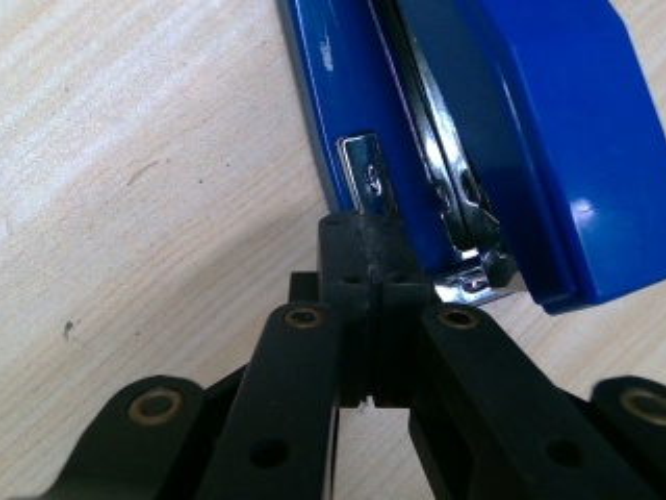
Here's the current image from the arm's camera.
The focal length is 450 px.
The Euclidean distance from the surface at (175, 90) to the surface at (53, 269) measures 5 centimetres.
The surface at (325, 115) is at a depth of 11 centimetres.
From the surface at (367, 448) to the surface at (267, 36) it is 11 centimetres.
